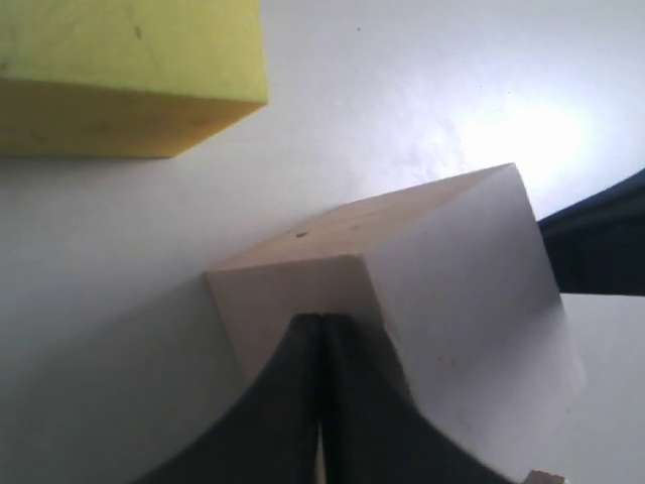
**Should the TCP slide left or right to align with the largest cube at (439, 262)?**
right

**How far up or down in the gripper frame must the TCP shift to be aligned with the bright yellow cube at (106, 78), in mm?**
up: 63

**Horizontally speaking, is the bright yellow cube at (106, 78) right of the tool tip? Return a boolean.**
False

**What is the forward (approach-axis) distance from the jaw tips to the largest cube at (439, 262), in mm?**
12

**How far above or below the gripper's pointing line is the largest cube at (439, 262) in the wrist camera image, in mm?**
up: 18

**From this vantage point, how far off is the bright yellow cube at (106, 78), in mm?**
101

